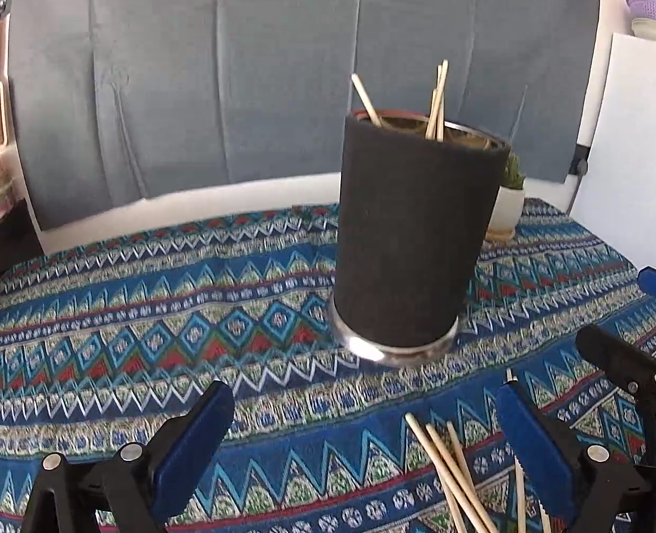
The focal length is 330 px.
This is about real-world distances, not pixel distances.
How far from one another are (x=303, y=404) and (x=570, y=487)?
0.178 metres

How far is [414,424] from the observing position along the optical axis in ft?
0.611

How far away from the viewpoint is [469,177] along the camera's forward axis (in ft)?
0.518

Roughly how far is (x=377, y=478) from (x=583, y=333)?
0.455 feet

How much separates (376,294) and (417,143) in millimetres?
103

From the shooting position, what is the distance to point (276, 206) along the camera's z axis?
0.541m

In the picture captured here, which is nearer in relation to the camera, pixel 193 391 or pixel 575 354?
pixel 193 391

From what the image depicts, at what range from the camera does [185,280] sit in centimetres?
31.2

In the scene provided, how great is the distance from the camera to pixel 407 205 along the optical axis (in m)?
0.171

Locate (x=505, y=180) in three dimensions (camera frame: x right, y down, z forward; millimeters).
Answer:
(227, -118, 373)

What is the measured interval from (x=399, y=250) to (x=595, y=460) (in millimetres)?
153

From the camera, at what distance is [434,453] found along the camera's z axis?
16.8 centimetres

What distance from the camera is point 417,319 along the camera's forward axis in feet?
0.717

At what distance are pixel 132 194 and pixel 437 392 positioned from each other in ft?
1.684

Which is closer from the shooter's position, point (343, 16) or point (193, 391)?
point (193, 391)

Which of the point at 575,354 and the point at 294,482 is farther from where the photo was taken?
the point at 575,354

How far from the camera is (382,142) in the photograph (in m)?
0.161

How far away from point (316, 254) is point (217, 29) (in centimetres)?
35.5

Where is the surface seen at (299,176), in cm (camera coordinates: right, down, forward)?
(-4.9, -14.8, 52.5)

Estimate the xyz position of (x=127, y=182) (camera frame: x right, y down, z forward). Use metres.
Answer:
(-0.325, -0.139, 0.445)

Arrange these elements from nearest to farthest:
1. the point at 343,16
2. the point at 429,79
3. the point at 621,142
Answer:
the point at 343,16, the point at 429,79, the point at 621,142

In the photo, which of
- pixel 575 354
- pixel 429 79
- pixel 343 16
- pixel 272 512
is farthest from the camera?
pixel 429 79

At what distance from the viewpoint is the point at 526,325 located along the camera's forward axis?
0.265 metres
